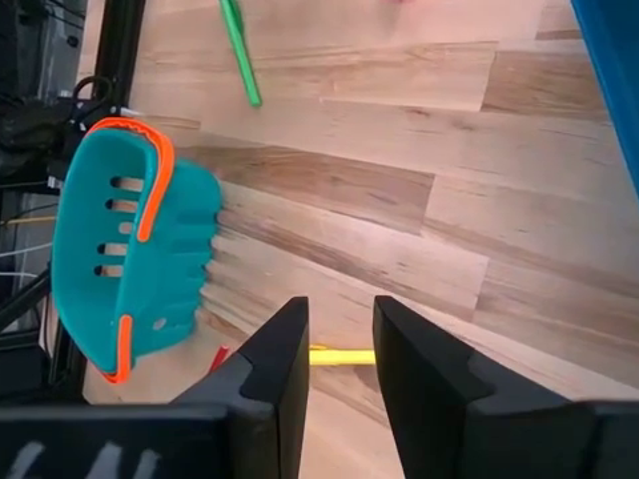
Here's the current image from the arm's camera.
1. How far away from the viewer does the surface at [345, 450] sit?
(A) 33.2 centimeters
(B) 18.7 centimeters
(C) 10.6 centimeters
(A)
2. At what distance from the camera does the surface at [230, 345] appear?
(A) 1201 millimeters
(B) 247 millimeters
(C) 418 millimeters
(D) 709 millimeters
(C)
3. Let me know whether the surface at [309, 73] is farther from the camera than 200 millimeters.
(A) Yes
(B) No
(A)
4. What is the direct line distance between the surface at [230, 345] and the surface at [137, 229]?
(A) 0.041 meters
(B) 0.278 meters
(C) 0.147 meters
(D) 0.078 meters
(C)
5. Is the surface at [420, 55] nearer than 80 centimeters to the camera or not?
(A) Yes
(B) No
(A)
